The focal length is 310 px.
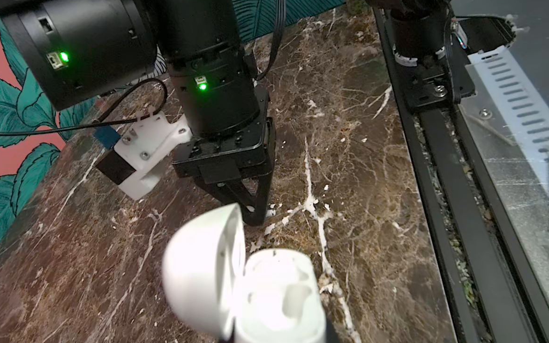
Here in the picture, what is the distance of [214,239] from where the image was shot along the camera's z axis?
0.079 m

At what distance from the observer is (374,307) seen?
26.6cm

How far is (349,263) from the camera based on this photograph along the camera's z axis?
0.297 meters

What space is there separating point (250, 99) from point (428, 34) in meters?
0.267

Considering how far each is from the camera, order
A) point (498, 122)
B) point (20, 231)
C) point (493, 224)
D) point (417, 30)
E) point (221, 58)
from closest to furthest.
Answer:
point (221, 58)
point (493, 224)
point (498, 122)
point (417, 30)
point (20, 231)

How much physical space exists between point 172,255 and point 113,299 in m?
0.376

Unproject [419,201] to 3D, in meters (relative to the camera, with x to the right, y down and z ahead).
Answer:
(0.138, 0.026, 0.302)

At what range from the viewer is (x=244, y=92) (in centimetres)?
22.1

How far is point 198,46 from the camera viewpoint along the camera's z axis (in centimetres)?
19.4

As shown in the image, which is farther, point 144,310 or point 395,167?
point 144,310

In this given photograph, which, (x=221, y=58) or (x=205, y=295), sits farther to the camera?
(x=221, y=58)

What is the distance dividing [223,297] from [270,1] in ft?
2.344

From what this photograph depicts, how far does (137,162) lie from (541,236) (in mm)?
323

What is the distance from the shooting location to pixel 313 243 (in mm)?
322

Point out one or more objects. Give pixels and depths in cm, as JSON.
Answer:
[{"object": "open lid", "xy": [199, 267], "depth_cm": 7.3}]

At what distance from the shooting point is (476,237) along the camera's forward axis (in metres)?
0.264

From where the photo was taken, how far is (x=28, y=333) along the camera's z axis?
0.416 meters

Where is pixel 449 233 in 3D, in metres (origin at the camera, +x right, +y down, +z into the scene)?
(0.154, 0.051, 0.280)
